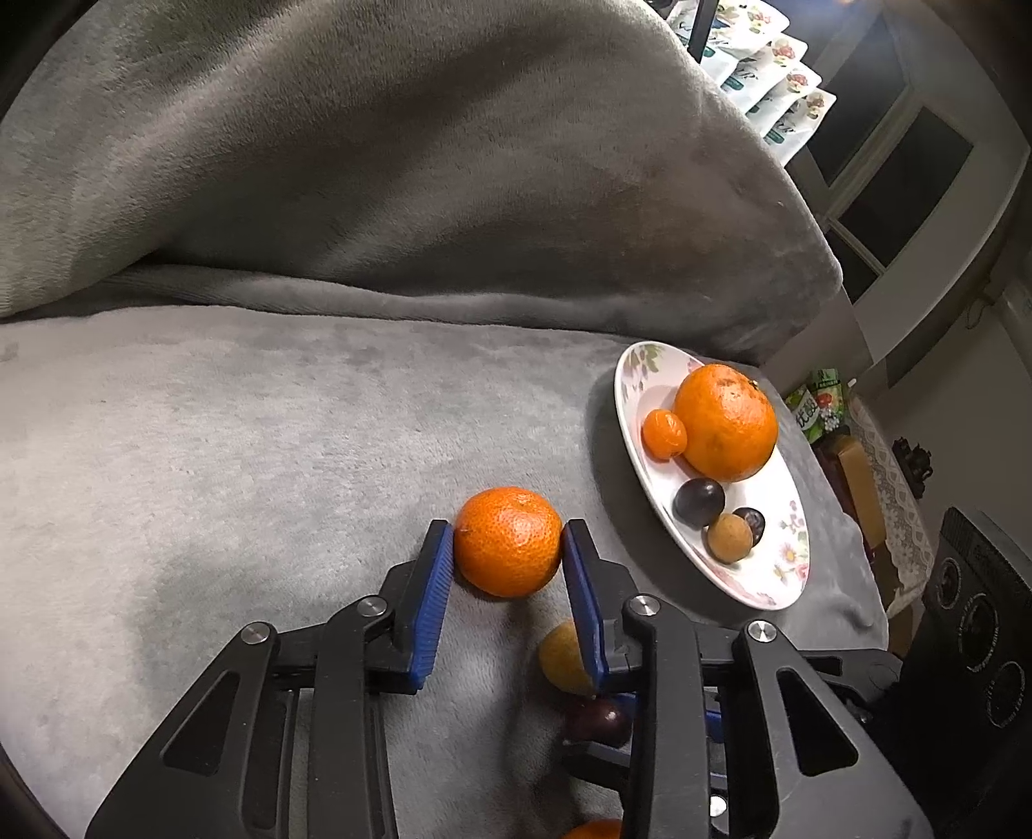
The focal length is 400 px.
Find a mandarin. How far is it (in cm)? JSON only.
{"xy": [508, 541], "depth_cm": 11.2}
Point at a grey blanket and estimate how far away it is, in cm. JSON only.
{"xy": [226, 452], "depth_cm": 10.8}
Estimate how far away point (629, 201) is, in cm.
18.0
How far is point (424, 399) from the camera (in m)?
0.164
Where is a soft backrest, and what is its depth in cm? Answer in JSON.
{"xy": [387, 162], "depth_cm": 13.4}
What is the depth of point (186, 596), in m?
0.078
